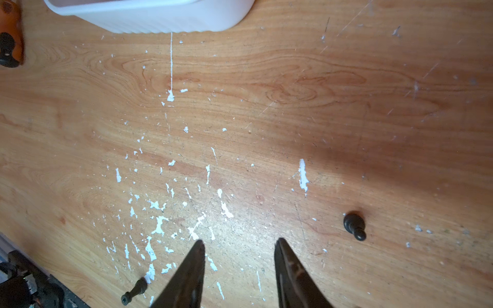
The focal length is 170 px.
If the black pawn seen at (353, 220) switched sides relative to the gripper, would it end up on the camera's right? no
If you push the black pawn sideways from its right side, as seen from the camera, does it move toward the gripper or away from the gripper? toward the gripper
Does hugging the right side of the frame give more or less clearance from the white storage box seen at (129, 16) than hugging the left side? more
